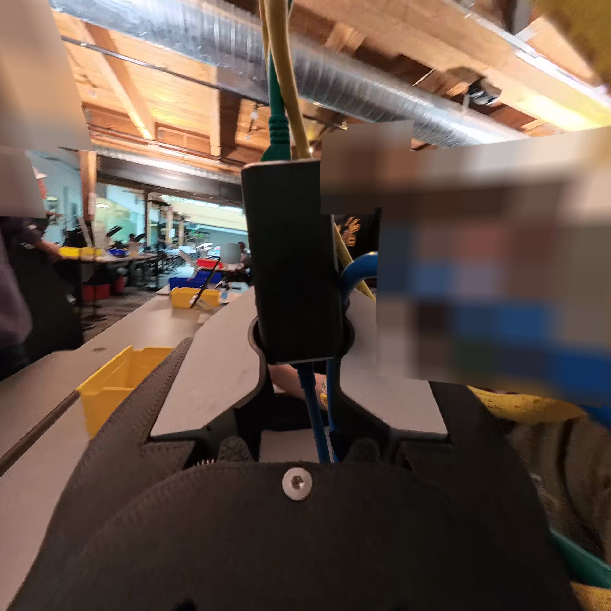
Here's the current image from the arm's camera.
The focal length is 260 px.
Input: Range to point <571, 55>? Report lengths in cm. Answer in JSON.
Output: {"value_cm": 249.2}
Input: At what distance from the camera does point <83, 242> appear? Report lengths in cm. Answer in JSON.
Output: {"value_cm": 362.0}
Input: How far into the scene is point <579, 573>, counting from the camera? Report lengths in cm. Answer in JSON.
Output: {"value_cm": 6.9}
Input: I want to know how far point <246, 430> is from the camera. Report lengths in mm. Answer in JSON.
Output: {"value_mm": 71}
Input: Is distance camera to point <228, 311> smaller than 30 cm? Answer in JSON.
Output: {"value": true}
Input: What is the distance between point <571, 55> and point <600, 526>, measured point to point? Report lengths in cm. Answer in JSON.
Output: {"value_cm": 418.3}
